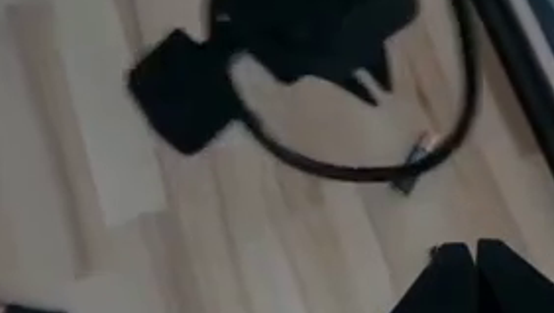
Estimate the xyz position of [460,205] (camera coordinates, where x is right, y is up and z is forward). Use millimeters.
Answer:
(124, -33, 421)

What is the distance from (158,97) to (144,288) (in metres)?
0.166

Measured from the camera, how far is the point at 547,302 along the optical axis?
0.248 ft

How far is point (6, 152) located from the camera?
1.490ft

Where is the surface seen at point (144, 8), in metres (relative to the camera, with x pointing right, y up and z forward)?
(-0.092, 0.106, 0.485)

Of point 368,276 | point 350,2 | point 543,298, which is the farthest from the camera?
point 368,276

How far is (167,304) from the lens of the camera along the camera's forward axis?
1.357 ft

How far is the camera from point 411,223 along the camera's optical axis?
16.52 inches

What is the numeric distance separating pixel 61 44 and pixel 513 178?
0.327 metres

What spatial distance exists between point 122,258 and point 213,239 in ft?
0.184

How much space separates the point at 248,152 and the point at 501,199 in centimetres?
17.5

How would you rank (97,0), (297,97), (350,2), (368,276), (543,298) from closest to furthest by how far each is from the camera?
1. (543,298)
2. (350,2)
3. (368,276)
4. (297,97)
5. (97,0)

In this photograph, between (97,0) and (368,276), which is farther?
(97,0)

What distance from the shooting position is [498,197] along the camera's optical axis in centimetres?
42.1

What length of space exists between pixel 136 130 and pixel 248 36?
0.616 feet

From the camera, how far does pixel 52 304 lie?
419mm

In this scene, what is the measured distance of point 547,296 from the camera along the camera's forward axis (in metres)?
0.078

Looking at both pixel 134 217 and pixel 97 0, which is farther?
pixel 97 0

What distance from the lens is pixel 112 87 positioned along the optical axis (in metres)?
0.465

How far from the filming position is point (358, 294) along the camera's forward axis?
407 millimetres

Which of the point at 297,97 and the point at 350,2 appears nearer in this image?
the point at 350,2

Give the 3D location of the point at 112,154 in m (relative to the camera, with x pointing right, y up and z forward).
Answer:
(-0.105, 0.001, 0.449)
